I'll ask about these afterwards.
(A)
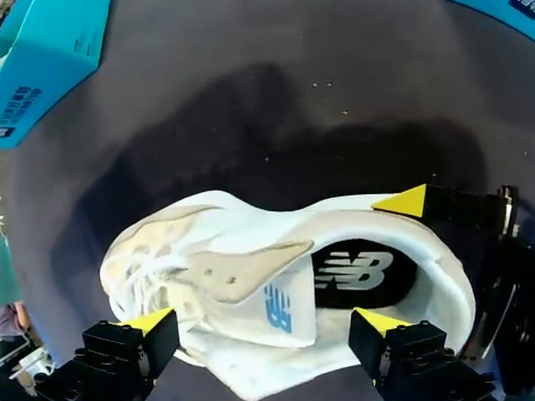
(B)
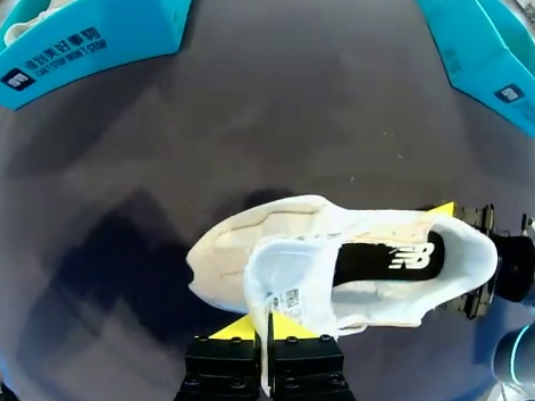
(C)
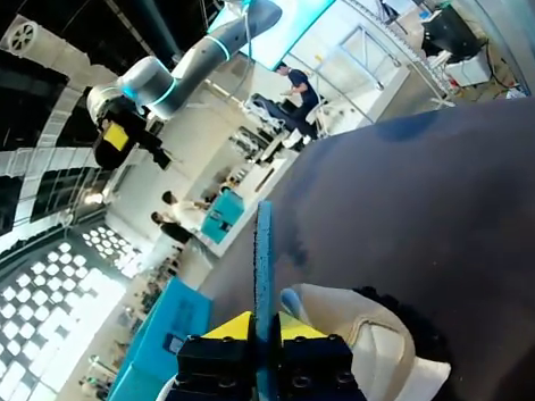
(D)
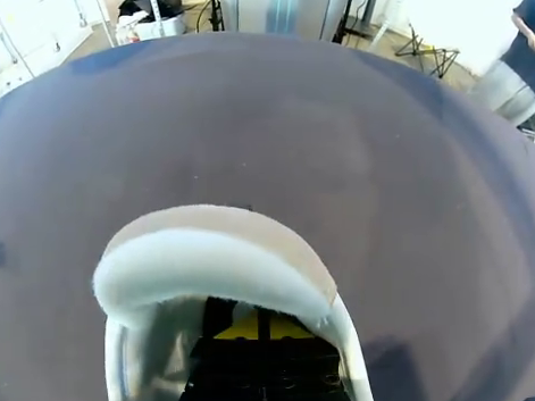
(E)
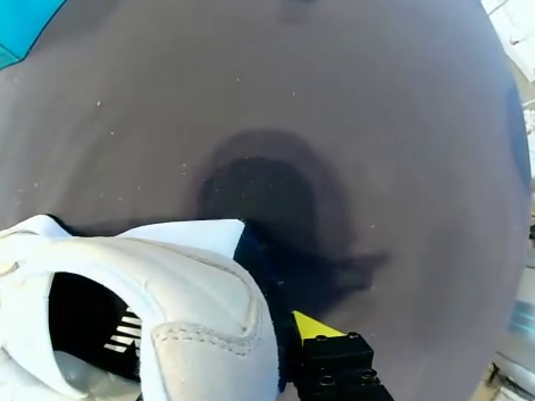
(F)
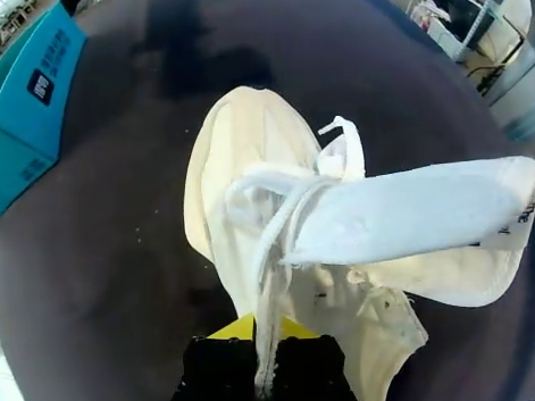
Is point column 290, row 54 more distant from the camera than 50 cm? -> Nope.
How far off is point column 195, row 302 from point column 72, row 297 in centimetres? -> 16.1 cm.
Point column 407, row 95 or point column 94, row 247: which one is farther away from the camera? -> Point column 407, row 95.
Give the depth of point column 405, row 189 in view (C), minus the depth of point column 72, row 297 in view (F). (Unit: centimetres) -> 7.7 cm.
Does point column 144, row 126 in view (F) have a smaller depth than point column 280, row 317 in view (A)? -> Nope.
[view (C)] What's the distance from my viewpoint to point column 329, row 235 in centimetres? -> 36.4 cm.
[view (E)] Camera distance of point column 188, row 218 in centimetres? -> 13.5 cm.
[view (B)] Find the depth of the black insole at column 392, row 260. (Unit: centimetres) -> 21.4 cm.
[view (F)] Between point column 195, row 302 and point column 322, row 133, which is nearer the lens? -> Point column 195, row 302.
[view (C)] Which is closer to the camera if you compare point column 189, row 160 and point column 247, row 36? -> Point column 247, row 36.
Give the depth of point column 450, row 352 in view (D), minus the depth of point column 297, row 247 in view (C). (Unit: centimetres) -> -30.9 cm.
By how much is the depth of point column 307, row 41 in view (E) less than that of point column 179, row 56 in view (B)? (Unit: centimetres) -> 10.3 cm.
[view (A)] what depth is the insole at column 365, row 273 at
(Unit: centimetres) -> 15.0 cm.
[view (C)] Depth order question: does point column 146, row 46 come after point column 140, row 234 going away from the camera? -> Nope.
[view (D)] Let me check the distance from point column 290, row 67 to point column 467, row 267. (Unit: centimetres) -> 26.3 cm.
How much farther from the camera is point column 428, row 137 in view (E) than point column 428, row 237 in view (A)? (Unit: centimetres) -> 5.1 cm.
